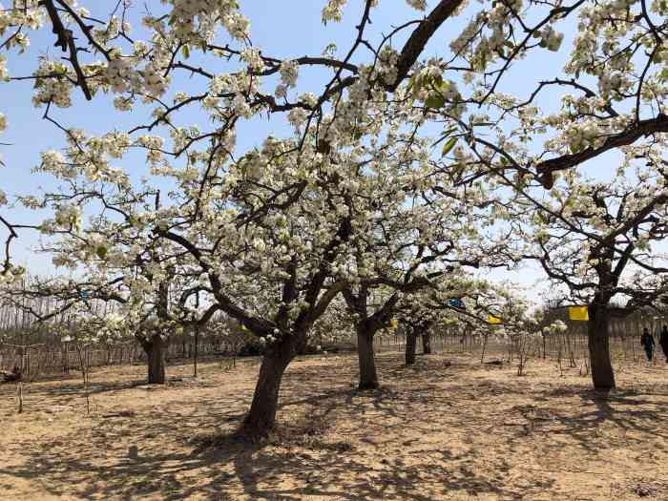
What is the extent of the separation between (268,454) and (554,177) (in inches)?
203

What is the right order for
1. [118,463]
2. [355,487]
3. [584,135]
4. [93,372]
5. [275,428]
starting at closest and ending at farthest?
1. [584,135]
2. [355,487]
3. [118,463]
4. [275,428]
5. [93,372]

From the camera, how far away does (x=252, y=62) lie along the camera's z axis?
3.76 m

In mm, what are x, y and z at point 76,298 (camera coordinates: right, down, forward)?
(-6466, 1200, 11641)

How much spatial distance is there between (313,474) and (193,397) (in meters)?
6.95

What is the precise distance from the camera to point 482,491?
512cm

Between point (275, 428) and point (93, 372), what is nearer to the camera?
point (275, 428)

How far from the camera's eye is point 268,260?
6418 millimetres

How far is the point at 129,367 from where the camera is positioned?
21906 millimetres

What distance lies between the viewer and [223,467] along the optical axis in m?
6.10

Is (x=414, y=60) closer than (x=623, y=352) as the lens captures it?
Yes

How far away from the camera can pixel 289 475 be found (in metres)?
5.72

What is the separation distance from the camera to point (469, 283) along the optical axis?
821 centimetres

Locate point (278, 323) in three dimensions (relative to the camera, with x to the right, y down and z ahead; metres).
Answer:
(-0.92, 1.20, 7.64)

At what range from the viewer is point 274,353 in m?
7.53

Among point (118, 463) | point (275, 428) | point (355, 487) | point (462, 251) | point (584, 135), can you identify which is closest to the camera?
point (584, 135)

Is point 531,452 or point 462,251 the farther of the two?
point 462,251

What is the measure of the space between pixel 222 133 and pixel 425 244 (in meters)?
6.54

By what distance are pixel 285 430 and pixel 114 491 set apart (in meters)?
2.94

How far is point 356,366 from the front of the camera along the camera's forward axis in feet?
62.6

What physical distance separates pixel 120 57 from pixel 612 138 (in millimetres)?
3178

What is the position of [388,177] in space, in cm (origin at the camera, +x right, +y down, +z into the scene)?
(98, -131, 827)

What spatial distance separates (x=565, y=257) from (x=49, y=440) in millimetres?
10754
